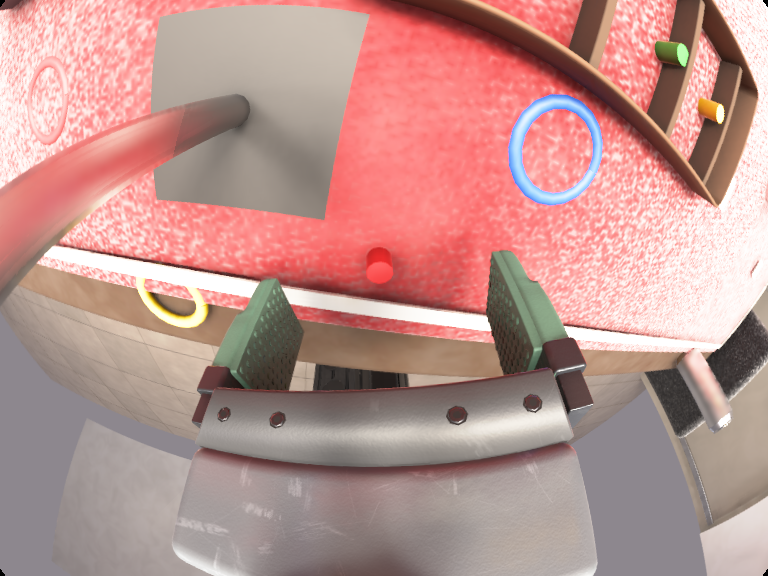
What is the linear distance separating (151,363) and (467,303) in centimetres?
220.0

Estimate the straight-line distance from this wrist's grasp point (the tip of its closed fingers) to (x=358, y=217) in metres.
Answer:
0.043

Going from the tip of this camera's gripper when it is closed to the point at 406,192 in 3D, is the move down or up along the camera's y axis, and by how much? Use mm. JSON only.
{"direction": "up", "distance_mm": 51}

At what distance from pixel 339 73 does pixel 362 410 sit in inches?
4.86

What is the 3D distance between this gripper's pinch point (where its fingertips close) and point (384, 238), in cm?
3.6

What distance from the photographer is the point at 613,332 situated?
0.711 feet

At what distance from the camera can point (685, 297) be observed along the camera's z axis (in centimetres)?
20.6

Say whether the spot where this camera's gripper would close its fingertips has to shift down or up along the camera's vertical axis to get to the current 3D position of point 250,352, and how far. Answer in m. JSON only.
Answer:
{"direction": "down", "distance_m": 0.020}

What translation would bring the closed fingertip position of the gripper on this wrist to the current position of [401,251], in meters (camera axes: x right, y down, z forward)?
(0.009, -0.024, 0.025)

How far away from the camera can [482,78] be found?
98 millimetres

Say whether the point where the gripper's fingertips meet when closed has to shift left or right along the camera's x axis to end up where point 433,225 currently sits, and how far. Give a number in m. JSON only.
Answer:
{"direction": "right", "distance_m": 0.025}

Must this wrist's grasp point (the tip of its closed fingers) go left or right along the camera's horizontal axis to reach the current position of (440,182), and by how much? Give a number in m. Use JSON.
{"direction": "right", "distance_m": 0.027}

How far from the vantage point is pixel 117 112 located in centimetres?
8.4

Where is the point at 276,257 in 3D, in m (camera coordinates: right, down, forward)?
(-0.061, -0.017, 0.154)

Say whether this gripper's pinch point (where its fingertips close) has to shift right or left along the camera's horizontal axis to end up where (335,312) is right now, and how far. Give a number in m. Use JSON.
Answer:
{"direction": "left", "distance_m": 0.033}

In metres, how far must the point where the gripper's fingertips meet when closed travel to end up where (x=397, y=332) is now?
0.075

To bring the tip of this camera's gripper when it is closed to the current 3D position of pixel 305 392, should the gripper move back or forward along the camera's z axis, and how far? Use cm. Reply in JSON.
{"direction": "back", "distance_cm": 6.3}

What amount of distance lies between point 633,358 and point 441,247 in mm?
375

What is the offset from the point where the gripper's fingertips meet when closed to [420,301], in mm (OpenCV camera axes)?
(22, 5, 51)

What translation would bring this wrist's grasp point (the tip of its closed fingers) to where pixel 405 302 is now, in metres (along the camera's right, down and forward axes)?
(0.013, 0.005, 0.051)
